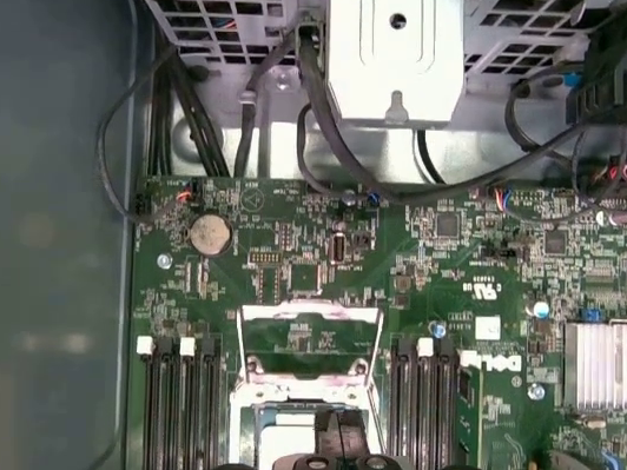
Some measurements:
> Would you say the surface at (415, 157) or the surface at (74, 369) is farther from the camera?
surface at (415, 157)
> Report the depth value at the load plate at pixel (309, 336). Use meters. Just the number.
0.242
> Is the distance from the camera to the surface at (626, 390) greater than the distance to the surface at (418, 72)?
Yes.
